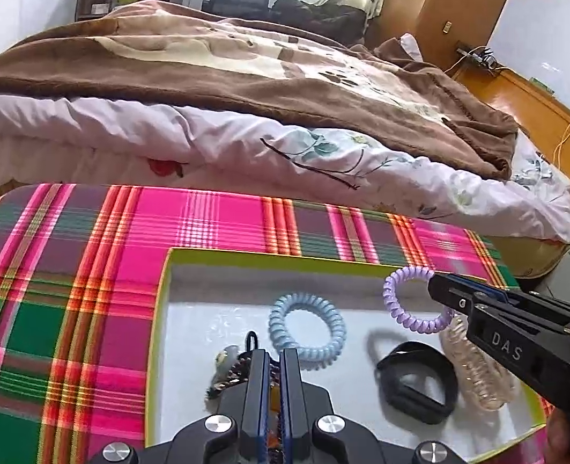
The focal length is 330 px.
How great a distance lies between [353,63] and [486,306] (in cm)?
153.7

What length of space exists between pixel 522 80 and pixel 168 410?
2.086 meters

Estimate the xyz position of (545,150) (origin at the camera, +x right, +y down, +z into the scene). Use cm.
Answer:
(126.0, -44.4, 119.9)

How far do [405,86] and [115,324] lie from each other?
5.228ft

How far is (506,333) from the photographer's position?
0.110 meters

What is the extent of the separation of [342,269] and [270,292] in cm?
5.4

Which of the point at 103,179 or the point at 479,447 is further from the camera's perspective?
the point at 103,179

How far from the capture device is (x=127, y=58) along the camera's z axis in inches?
24.88

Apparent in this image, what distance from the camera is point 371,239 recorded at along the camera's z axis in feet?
1.035

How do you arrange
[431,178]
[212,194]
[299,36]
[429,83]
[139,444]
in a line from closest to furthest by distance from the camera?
1. [139,444]
2. [212,194]
3. [431,178]
4. [429,83]
5. [299,36]

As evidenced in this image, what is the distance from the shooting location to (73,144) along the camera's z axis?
465 millimetres

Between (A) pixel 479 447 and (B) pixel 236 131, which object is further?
(B) pixel 236 131

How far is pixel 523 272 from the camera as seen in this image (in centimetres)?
84.9

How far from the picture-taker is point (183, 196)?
11.27 inches

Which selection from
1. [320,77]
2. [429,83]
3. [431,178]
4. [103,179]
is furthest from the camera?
[429,83]

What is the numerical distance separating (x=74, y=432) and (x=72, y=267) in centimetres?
11.8

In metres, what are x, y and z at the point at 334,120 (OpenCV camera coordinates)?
(0.101, -0.231, 0.649)

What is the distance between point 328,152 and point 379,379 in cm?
44.2

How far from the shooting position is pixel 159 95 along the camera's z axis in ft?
1.744

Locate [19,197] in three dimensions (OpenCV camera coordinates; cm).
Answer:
(-24.3, -4.0, 23.0)

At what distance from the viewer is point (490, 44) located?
1.641 m

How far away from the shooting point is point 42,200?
236 millimetres

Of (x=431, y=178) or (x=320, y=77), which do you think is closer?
(x=431, y=178)
